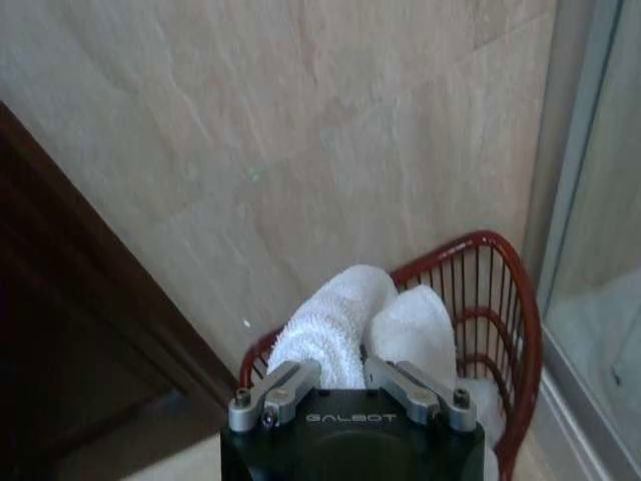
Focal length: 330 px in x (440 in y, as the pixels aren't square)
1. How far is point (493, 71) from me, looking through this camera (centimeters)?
34.2 centimeters.
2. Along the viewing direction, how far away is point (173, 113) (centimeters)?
31.5 centimeters.
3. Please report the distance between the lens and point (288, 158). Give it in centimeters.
36.1 centimeters.
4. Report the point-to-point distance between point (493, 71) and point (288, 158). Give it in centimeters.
23.0 centimeters.
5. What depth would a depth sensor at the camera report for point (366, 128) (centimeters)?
35.5 centimeters.
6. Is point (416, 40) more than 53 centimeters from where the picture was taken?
Nope.
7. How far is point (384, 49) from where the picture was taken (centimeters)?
31.5 centimeters.
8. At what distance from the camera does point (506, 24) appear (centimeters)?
31.9 centimeters.
